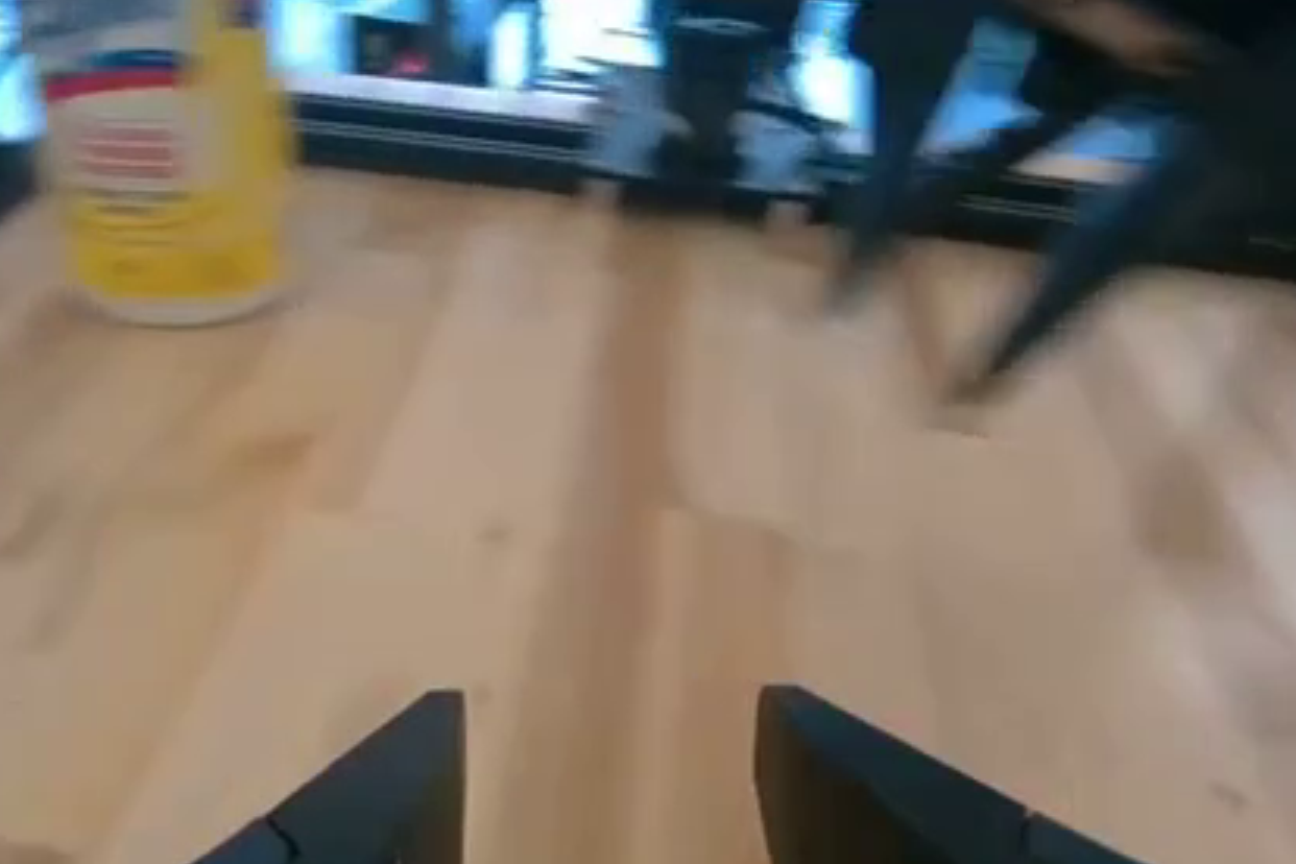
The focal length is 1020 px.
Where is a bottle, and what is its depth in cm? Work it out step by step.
Location: (164, 101)
Edge pixels: (48, 162), (285, 121)
Size in the image = sqrt((285 - 48)^2 + (162 - 121)^2) = 241 px
Actual size ≈ 9.8 cm
Depth = focal length * actual size / size in the image = 1020 * 9.8 / 241 = 41.5 cm
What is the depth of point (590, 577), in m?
0.34
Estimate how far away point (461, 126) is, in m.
0.64
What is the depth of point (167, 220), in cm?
42.2
